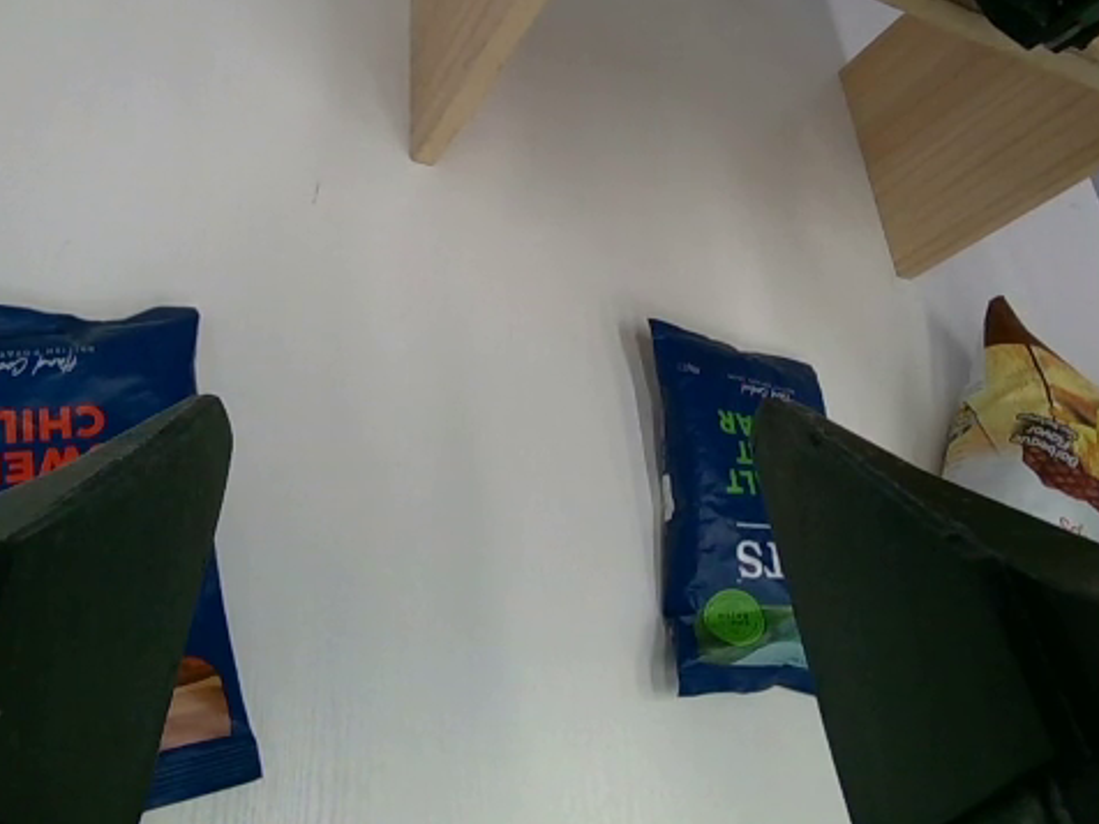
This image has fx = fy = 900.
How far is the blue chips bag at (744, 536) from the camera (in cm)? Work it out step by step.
Physical size ≈ 18.1 cm
Endpoints: (736, 353), (751, 692)
Size in pixels = √((751 − 736)² + (692 − 353)²) = 339 px
Distance = focal length × physical size / size in pixels = 900 × 18.1 / 339 = 48.1 cm
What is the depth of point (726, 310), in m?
0.57
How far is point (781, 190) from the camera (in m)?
0.65
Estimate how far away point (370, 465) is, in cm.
42.1
